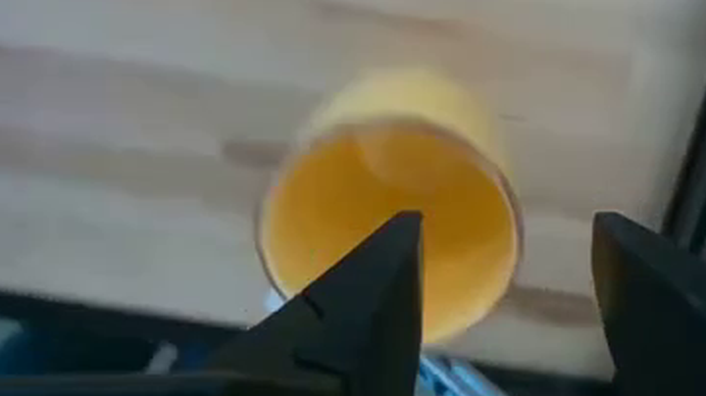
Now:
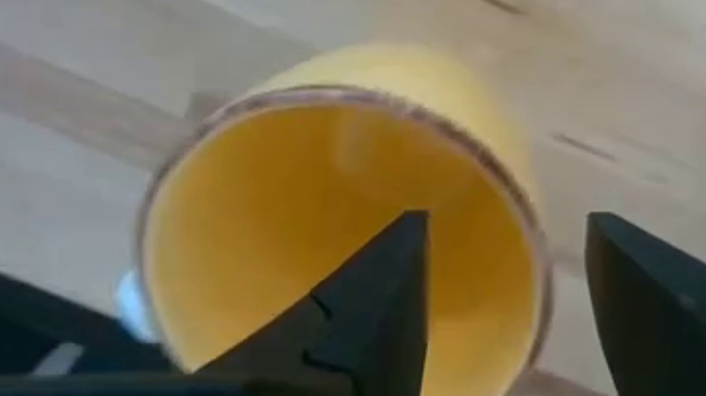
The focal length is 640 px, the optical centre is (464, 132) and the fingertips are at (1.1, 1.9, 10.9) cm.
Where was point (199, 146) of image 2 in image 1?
[280, 180]
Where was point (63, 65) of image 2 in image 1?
[132, 144]
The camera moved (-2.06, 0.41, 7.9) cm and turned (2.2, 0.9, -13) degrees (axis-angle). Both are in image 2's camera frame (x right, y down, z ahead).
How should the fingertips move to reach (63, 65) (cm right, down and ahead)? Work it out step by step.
In image 1: (132, 144)
Lens distortion: small
With the camera's turn undone = (132, 144) rotated by (-2.2, -0.9, 13) degrees = (123, 92)
Shift in x = 123 - 63 = 60 px
Pixels from centre = 123 - 464 = -341 px
Depth = (focal length · move right - pixels from centre · move ahead) / shift = (640 · (-2.06) - (-341) · 7.9) / 60 = (-1318.4 - (-2693.9)) / 60 = 1375.5 / 60 = 22.9 cm
Right of the camera ≈ -14.6 cm
Down from the camera ≈ -2.4 cm
Offset = (right, down, depth) - fingertips = (-14.6, -2.4, 22.9) - (1.1, 1.9, 10.9) = (-15.7, -4.3, 12.0) cm
Between the fingers? no
